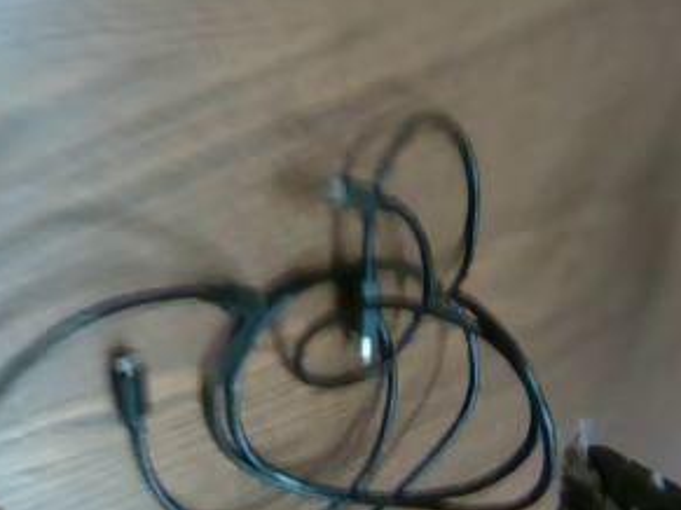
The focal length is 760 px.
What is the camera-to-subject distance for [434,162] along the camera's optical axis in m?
0.372

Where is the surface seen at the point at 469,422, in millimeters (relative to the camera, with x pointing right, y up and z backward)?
(68, -91, -442)

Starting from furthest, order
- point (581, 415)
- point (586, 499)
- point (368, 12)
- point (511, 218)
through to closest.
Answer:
point (581, 415) > point (511, 218) > point (368, 12) > point (586, 499)

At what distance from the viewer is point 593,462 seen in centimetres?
9.6

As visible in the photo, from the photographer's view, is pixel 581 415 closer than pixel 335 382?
No

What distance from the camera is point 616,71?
45.6 centimetres

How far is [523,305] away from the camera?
1.472ft

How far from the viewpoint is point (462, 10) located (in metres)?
0.360

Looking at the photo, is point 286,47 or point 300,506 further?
point 300,506

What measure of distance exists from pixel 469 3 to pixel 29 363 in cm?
25.2

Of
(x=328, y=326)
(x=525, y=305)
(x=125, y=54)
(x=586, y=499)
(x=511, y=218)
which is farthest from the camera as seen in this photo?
(x=525, y=305)

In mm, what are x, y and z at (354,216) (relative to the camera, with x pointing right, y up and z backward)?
(5, 17, -345)

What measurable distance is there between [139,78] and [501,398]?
0.292 m

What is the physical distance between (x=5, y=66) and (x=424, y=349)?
25.3cm

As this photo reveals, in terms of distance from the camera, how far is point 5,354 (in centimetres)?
24.8

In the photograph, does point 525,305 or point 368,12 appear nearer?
point 368,12

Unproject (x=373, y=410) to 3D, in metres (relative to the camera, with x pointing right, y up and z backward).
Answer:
(0.014, -0.075, -0.386)

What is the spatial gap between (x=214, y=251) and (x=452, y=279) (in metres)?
0.148

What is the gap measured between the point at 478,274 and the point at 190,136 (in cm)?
19.4

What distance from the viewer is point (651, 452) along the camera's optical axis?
0.604 metres

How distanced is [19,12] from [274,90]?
0.107m

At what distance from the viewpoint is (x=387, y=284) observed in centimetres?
37.0

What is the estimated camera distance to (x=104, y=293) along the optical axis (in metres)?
0.269
